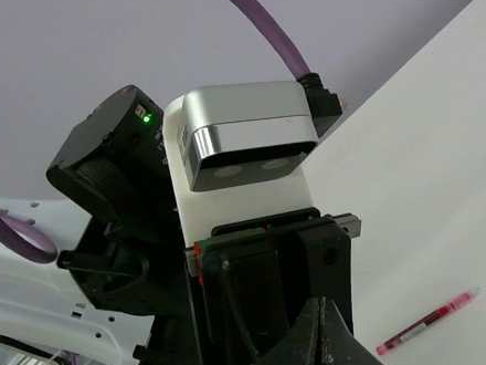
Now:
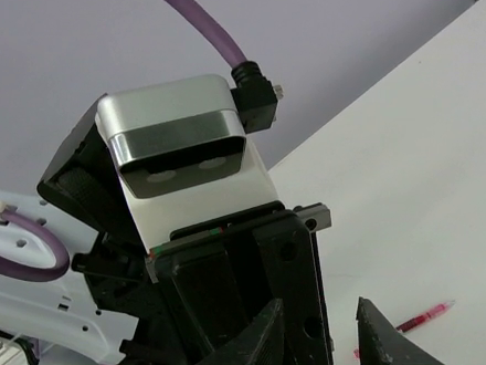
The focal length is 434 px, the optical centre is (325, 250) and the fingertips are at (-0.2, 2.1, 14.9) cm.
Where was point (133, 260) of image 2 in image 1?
[120, 253]
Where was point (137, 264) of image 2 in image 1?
[126, 258]
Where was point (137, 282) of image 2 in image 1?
[131, 277]
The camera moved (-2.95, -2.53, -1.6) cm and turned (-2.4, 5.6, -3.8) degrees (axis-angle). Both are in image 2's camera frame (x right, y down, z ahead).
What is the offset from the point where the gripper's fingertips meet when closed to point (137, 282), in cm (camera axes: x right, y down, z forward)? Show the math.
In image 1: (131, 277)
Lens distortion: small
Without the rotation = (131, 277) rotated by (2.4, -5.6, 3.8) degrees = (77, 245)
Disparity in x = 77 - 137 = -60 px
Pixels from centre = 77 - 325 = -248 px
Depth = (focal length · move right - pixels from centre · move ahead) / disparity = (434 · (-2.95) - (-248) · (-1.6)) / (-60) = (-1280.3 - 396.8) / (-60) = -1677.1 / (-60) = 28.0 cm
Right of the camera = (x - centre x) · depth / focal length = (137 - 325) · 28.0 / 434 = -12.1 cm
Down from the camera = (y - centre y) · depth / focal length = (282 - 250) · 28.0 / 434 = 2.1 cm
From the fingertips = (right, down, depth) - fingertips = (-12.1, 2.1, 28.0) - (-0.2, 2.1, 14.9) = (-11.9, 0.0, 13.1) cm
Between the fingers? no
